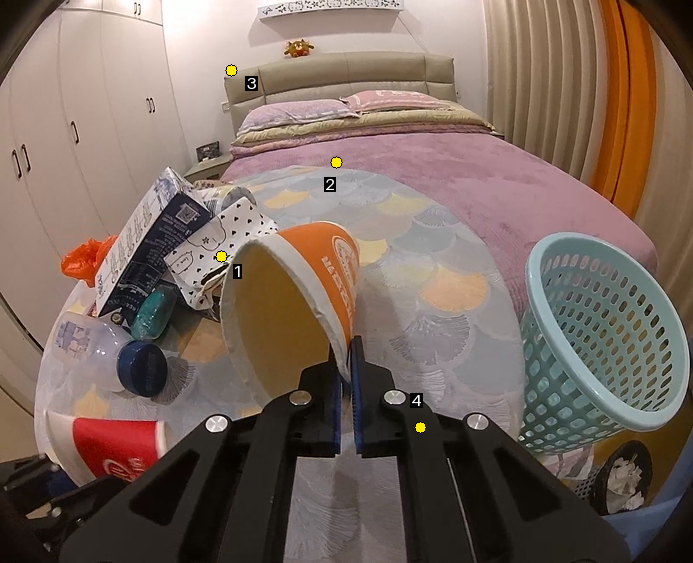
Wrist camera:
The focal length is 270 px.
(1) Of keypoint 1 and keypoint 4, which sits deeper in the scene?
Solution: keypoint 1
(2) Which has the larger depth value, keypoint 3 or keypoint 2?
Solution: keypoint 3
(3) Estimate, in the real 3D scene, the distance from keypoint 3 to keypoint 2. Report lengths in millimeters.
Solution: 1663 mm
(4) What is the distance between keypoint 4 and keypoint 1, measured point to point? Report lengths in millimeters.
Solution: 151 mm
